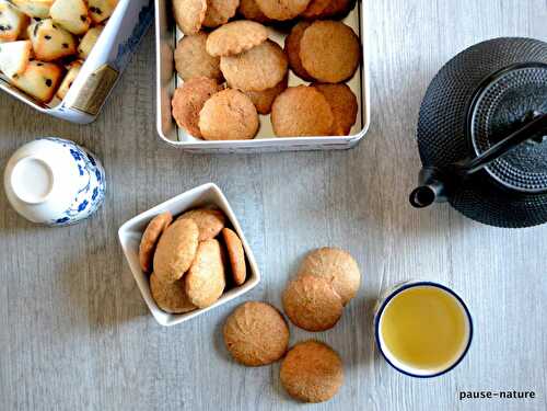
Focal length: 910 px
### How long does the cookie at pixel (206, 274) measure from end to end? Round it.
That's around 5 cm.

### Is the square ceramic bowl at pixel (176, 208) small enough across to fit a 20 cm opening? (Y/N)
Y

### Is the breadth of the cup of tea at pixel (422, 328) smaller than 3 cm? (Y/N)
N

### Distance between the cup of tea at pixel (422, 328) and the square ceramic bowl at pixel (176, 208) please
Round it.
Somewhere around 21 cm.

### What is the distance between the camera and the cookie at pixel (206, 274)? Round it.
Approximately 65 cm.

